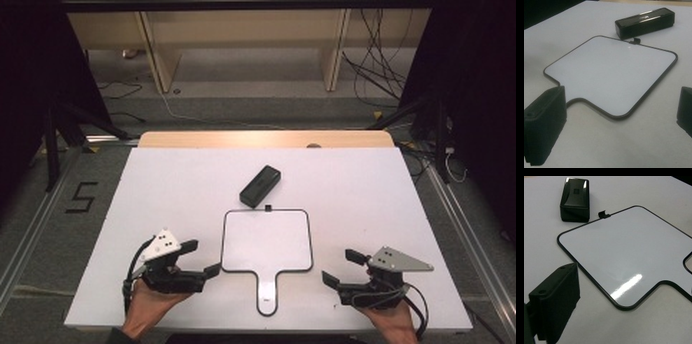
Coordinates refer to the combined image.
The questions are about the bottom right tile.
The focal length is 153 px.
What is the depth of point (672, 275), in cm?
22.1
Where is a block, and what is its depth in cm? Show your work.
Pixel: (574, 198)
Edges: (561, 200), (588, 200)
Size in pixels = 588 - 561 = 27 px
Physical size ≈ 4.7 cm
Distance = focal length * physical size / size in pixels = 153 * 4.7 / 27 = 26.6 cm
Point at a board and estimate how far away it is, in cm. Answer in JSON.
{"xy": [626, 249], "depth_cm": 24.0}
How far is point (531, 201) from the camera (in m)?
0.29
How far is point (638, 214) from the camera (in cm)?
31.9
